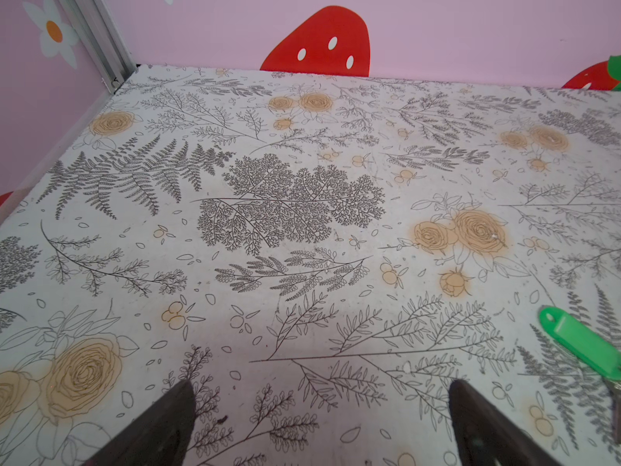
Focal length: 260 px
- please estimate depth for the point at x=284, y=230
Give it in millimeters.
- Roughly 205 millimetres.
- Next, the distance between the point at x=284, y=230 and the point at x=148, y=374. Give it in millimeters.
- Roughly 117 millimetres.
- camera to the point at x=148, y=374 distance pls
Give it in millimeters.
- Roughly 148 millimetres.
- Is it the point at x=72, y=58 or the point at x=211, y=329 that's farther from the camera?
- The point at x=72, y=58.
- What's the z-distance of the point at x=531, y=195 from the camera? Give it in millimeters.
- Roughly 226 millimetres.
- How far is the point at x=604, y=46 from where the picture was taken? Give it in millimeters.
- Roughly 337 millimetres.
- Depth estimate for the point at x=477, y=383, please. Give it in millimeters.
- Roughly 141 millimetres.
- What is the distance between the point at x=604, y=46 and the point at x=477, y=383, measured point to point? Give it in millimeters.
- Roughly 472 millimetres.
